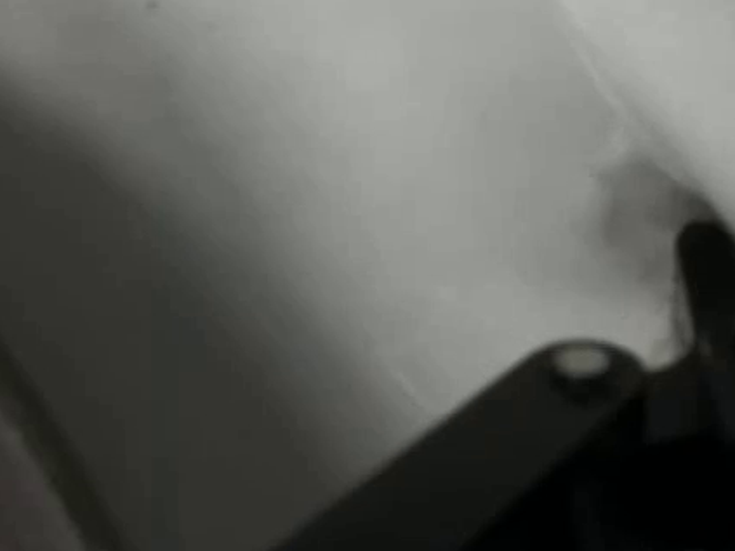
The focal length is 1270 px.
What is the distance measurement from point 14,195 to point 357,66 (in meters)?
0.051

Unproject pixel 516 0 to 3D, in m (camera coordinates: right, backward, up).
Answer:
(0.020, -0.170, 0.037)

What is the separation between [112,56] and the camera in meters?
0.182

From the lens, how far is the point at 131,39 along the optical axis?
0.181 m

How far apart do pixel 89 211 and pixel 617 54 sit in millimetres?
77

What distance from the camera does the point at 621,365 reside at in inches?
4.67

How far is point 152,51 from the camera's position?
181mm

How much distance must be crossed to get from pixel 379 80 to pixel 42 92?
0.047m

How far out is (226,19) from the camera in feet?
0.584

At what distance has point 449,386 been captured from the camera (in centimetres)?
18.2

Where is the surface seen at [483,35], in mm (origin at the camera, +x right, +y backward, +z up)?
(16, -172, 33)

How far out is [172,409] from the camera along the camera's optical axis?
0.190 meters

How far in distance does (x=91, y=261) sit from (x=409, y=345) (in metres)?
0.046

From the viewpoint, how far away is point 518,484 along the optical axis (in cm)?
10.5

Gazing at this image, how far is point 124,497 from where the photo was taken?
19.4 centimetres

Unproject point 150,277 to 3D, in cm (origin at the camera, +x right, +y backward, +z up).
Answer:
(-2.9, -18.7, 0.0)

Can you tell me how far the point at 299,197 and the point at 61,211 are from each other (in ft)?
0.109

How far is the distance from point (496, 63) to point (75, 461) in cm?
8.2
